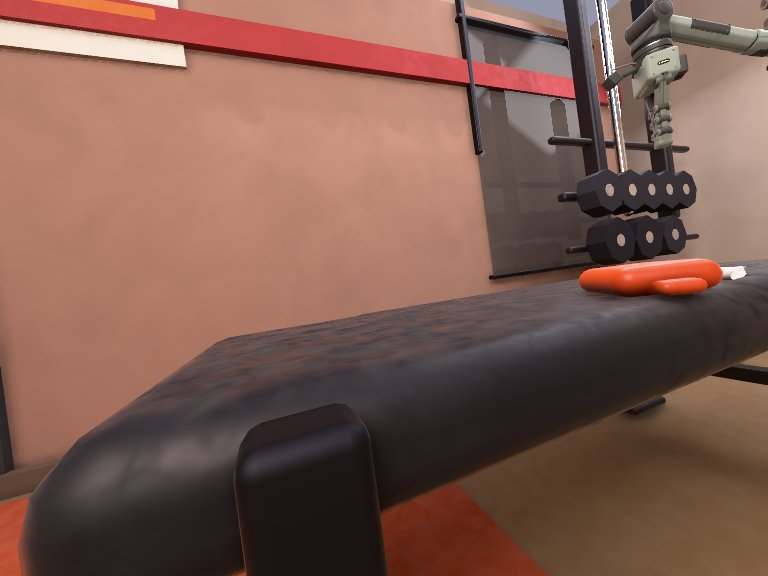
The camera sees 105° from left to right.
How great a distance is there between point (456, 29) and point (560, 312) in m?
2.314

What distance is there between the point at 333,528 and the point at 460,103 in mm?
2252

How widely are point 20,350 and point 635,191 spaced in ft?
9.883

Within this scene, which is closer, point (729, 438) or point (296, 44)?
point (729, 438)

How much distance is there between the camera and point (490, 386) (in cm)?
25.0

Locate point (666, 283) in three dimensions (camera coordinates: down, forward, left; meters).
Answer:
(-0.006, 0.392, -0.376)

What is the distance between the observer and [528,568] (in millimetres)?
560

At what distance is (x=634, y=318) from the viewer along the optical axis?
344 mm

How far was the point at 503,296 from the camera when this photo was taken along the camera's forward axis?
0.757 meters

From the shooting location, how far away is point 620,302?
408 mm

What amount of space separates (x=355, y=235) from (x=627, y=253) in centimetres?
152.2

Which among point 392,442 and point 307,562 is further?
point 392,442

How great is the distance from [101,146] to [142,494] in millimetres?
1680

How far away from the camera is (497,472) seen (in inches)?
33.52

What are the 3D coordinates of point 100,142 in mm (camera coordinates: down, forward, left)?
(-617, 1249, 1203)

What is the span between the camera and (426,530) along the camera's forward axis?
26.61 inches

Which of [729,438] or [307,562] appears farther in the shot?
[729,438]

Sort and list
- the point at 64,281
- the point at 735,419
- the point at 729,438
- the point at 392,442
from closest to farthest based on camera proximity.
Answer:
1. the point at 392,442
2. the point at 729,438
3. the point at 735,419
4. the point at 64,281

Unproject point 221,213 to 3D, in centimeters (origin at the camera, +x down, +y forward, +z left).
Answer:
(-35.3, 139.7, 77.1)

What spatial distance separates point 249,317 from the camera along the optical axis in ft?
4.657

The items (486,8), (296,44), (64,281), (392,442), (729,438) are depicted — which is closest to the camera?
(392,442)

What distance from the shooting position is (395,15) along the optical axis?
5.804 feet

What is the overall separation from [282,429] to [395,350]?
0.137 meters
